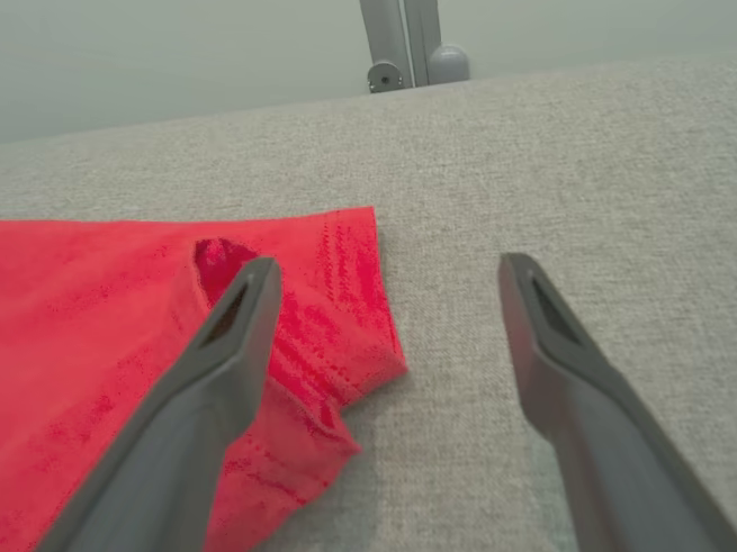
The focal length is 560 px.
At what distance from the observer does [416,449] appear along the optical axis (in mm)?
145

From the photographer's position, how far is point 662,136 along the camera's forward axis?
0.214 metres

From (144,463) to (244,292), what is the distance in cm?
3.7

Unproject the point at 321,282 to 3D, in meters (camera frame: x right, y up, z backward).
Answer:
(-0.015, -0.002, -0.172)

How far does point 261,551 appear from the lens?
136mm

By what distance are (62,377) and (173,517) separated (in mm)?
124

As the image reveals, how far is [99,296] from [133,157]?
0.118 metres

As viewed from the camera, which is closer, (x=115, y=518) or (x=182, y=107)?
(x=115, y=518)

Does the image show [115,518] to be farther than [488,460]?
No

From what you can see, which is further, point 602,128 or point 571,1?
point 571,1

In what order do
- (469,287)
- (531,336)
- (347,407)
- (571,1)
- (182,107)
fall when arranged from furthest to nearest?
(182,107)
(571,1)
(469,287)
(347,407)
(531,336)

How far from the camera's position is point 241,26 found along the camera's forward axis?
1.761ft

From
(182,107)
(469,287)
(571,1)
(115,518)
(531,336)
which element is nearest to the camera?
(115,518)

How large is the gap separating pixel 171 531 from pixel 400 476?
0.279 feet

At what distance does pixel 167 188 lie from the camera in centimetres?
24.9

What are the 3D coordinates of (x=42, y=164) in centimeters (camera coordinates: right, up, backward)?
(-17.8, 6.1, -29.6)

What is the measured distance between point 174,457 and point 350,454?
0.075m

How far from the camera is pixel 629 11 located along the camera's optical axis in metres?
0.499

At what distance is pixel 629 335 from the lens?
0.156m

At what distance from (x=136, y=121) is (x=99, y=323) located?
1.719ft

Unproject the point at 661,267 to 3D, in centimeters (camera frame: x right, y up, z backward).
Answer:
(9.0, 0.3, -17.0)

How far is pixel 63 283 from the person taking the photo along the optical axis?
0.193 m

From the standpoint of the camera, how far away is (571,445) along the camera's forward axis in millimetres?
76
